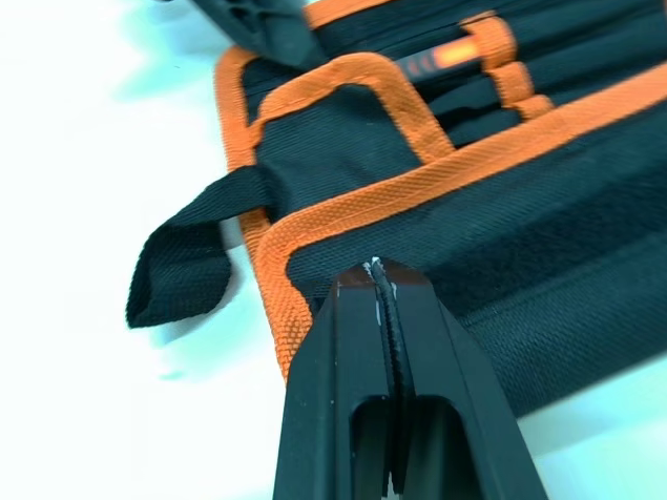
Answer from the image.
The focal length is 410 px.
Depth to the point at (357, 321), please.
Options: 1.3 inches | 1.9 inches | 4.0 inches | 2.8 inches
2.8 inches
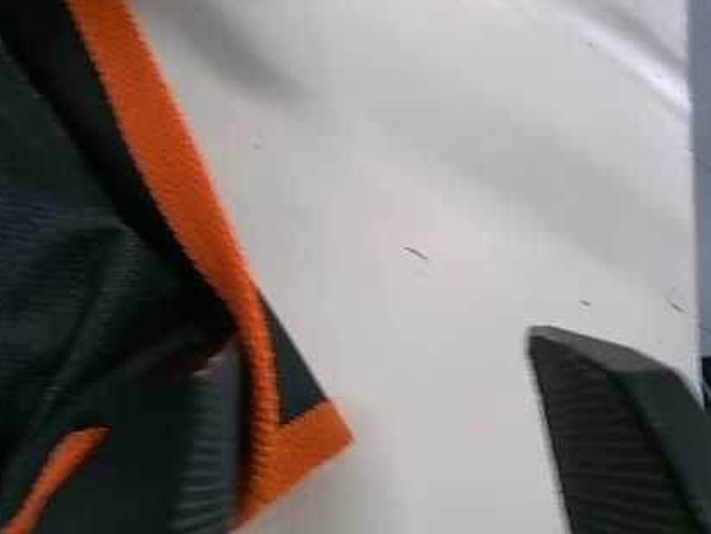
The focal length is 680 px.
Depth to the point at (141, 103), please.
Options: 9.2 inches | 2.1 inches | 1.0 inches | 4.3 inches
4.3 inches
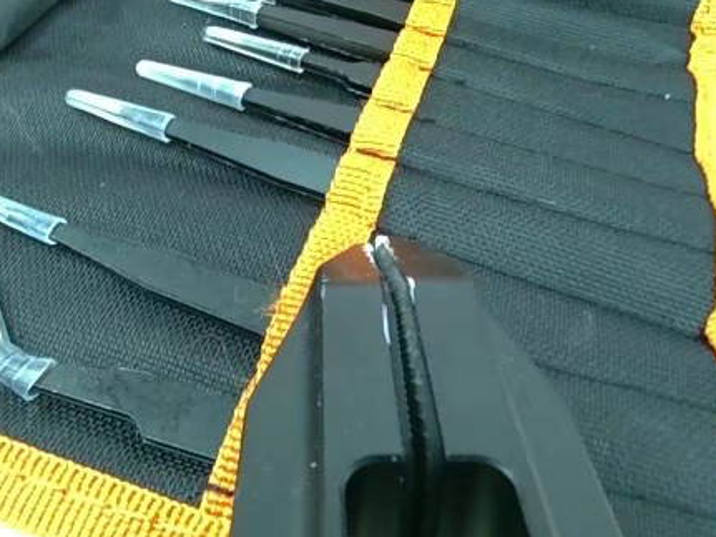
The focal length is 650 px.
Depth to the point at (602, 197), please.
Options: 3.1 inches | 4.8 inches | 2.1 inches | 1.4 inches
4.8 inches
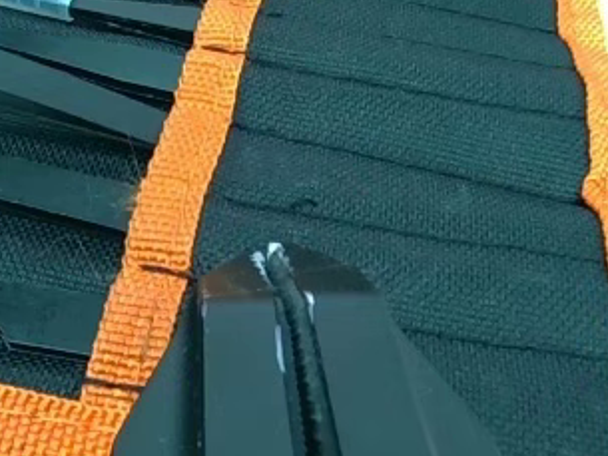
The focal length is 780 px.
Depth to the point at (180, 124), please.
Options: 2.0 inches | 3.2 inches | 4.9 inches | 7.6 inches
4.9 inches
